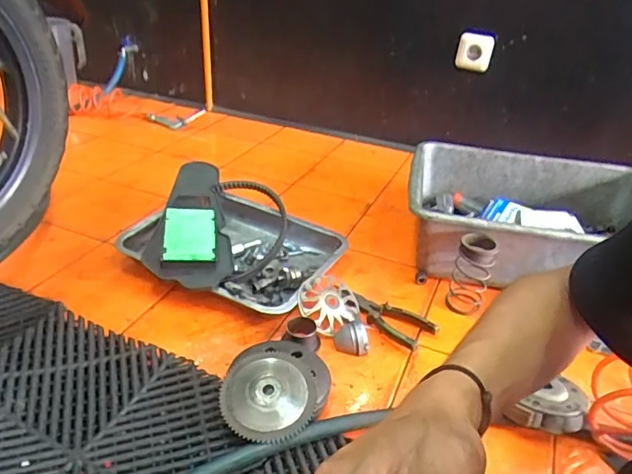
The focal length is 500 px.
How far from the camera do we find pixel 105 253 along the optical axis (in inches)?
34.63

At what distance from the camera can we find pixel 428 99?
4.211 feet

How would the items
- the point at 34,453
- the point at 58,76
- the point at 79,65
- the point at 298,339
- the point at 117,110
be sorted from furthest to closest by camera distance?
the point at 79,65 → the point at 117,110 → the point at 58,76 → the point at 298,339 → the point at 34,453

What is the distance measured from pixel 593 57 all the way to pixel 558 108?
0.127 meters

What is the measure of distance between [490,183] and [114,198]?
81.9 cm

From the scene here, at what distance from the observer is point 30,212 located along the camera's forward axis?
2.631 feet

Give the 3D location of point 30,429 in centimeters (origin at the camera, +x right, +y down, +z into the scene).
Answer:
(-33.5, 22.6, 58.6)

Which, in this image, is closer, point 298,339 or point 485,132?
point 298,339

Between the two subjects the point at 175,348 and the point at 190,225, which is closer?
the point at 175,348

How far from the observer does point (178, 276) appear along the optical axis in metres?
0.768

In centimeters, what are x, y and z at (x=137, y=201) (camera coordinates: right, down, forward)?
(-40.1, -8.0, 111.8)

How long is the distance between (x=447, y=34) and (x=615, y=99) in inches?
16.27

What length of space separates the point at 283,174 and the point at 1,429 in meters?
0.797

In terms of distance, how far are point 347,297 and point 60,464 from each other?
436mm

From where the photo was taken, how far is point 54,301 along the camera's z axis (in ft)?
2.512

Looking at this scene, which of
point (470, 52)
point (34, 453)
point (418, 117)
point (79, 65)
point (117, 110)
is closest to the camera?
point (34, 453)

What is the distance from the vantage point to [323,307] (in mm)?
762

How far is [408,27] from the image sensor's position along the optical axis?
118.1 centimetres

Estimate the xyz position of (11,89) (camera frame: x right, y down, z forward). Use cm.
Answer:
(-47.2, -22.9, 77.5)

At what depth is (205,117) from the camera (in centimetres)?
145.8

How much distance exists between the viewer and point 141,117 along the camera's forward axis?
145.7 centimetres

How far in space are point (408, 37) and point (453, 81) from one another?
0.532ft

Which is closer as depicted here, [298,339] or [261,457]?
[261,457]
